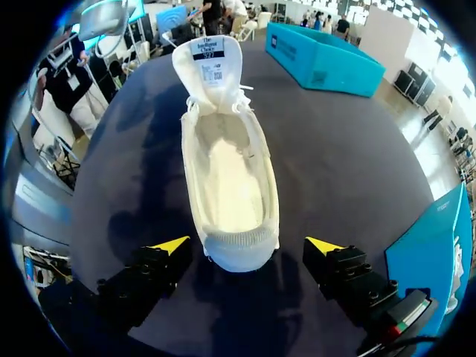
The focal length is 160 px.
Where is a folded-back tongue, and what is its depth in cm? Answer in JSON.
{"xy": [208, 71], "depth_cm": 13.9}
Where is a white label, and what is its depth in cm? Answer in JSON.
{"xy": [207, 50], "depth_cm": 11.6}
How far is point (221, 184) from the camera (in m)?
0.207
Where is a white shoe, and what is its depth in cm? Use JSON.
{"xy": [227, 186], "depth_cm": 20.6}
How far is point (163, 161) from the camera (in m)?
0.238
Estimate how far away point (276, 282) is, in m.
0.165
